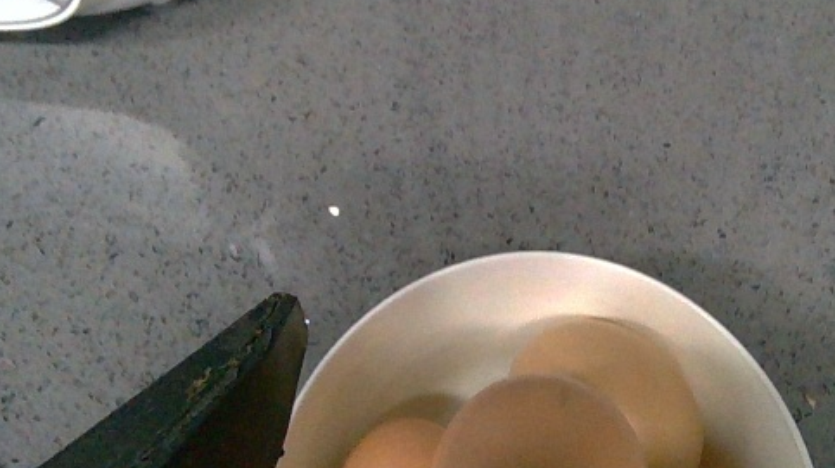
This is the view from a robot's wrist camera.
Would lining up on the white bowl @ column 445, row 335 mean heading right? Yes or no? Answer: no
Estimate depth: the white bowl @ column 445, row 335. Use cm. Answer: 18.0 centimeters
From the wrist camera's point of view, how high or low is the white bowl @ column 445, row 335 relative to the gripper's aim? Use cm. Answer: 6.0 centimeters down
